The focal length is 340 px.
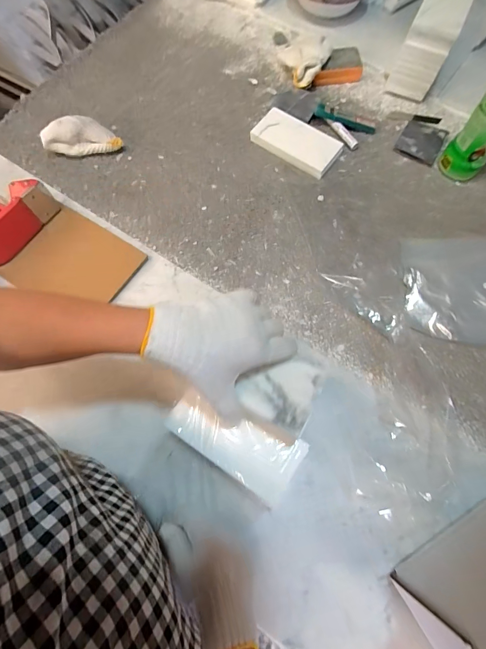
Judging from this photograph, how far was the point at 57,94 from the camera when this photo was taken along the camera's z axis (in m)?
0.658

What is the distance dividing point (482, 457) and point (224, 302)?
1.288 feet

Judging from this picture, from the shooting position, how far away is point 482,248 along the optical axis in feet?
1.798

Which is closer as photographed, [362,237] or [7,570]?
[7,570]

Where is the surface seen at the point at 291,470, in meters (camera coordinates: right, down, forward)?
(0.052, 0.159, 0.373)

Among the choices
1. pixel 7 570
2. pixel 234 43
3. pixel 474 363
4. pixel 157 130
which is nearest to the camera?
pixel 7 570

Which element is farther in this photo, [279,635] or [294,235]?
[294,235]

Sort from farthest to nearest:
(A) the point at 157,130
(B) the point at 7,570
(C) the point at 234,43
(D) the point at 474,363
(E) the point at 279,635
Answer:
(C) the point at 234,43, (A) the point at 157,130, (D) the point at 474,363, (E) the point at 279,635, (B) the point at 7,570

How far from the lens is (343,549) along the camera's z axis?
0.399 metres

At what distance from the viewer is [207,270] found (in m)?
0.531

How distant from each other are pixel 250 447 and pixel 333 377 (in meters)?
0.159

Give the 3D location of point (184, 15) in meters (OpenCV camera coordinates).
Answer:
(-0.128, -0.674, 0.747)

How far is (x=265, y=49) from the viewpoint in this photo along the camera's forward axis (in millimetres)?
712

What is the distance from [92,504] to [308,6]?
96.0 centimetres

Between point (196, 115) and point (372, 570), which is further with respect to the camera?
point (196, 115)

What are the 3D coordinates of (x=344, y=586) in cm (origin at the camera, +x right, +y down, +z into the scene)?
(11.5, 29.8, 38.9)

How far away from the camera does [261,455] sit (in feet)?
1.245

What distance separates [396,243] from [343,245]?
0.276 ft

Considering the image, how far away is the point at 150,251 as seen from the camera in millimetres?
535

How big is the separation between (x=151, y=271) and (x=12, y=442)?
0.345 m

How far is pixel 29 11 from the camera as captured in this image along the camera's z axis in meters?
1.320

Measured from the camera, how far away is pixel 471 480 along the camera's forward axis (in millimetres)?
426

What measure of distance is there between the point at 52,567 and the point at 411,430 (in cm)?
42.3
